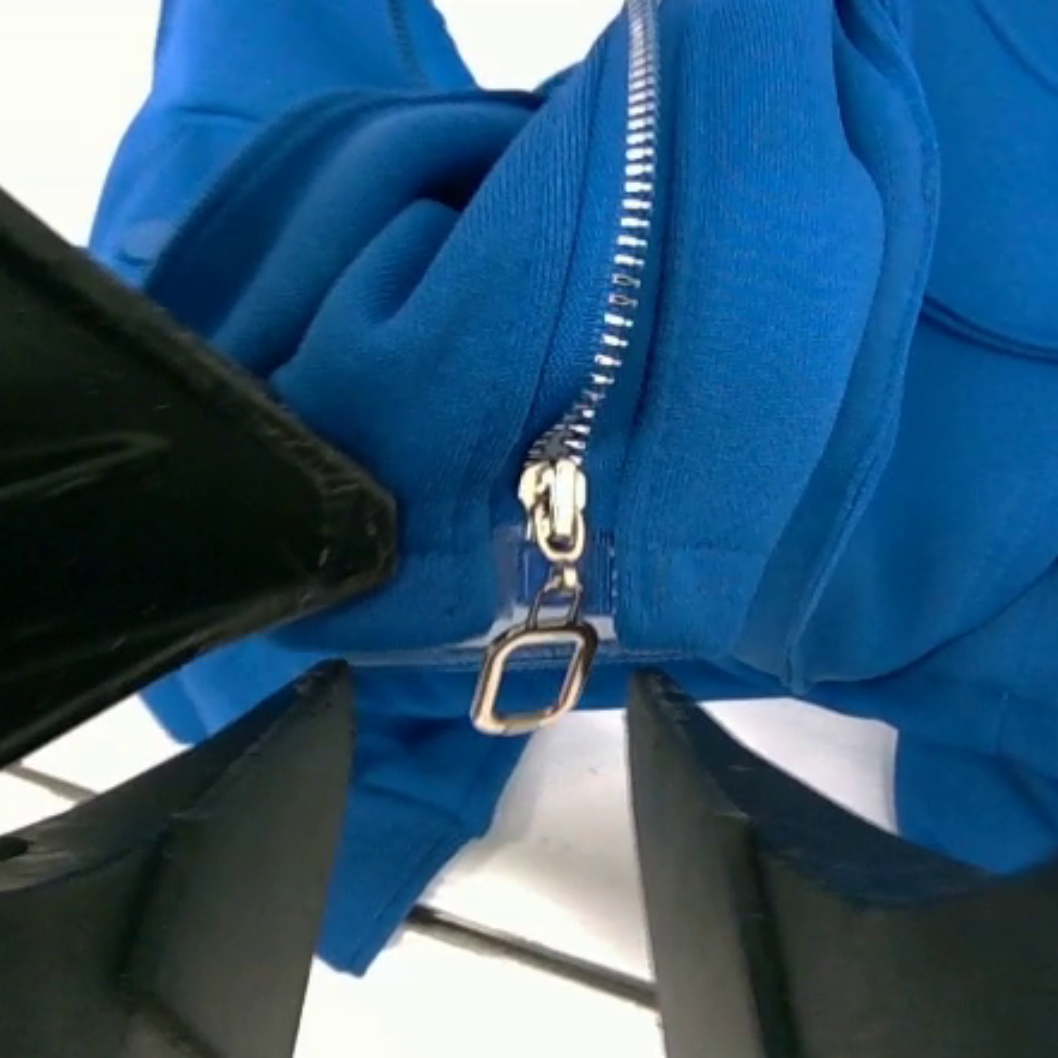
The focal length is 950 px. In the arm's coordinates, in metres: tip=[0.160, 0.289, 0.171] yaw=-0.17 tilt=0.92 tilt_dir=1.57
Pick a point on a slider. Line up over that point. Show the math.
Slider: at (555, 512)
Spot straight below the gripper: (485, 689)
Gap right in the picture ≈ 0.015 m
Gap up in the picture ≈ 0.025 m
Picture right, in the arm's axes = (cos(yaw), sin(yaw)) = (cos(-0.17), sin(-0.17)) = (0.986, -0.169)
Picture up, in the arm's axes = (-sin(yaw), cos(yaw)) = (0.169, 0.986)
Move = gap right * picture right + gap up * picture up = 0.015 * (0.986, -0.169) + 0.025 * (0.169, 0.986) = (0.019, 0.022) m
Goal = tip + move = (0.160, 0.289) + (0.019, 0.022) = (0.179, 0.311) m
Distance to move = sqrt(0.019^2 + 0.022^2) = 0.029 m
Lined up to begin with (within 0.02 m)? 0.029 >= 0.02, so no
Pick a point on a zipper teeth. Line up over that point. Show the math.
Zipper teeth: at (629, 214)
Spot straight below the gripper: (485, 689)
Gap right in the picture ≈ 0.026 m
Gap up in the picture ≈ 0.063 m
Picture right, in the arm's axes = (cos(yaw), sin(yaw)) = (cos(-0.17), sin(-0.17)) = (0.986, -0.169)
Picture up, in the arm's axes = (-sin(yaw), cos(yaw)) = (0.169, 0.986)
Move = gap right * picture right + gap up * picture up = 0.026 * (0.986, -0.169) + 0.063 * (0.169, 0.986) = (0.036, 0.058) m
Goal = tip + move = (0.160, 0.289) + (0.036, 0.058) = (0.196, 0.347) m
Distance to move = sqrt(0.036^2 + 0.058^2) = 0.068 m
Lined up to begin with (within 0.02 m)? 0.068 >= 0.02, so no
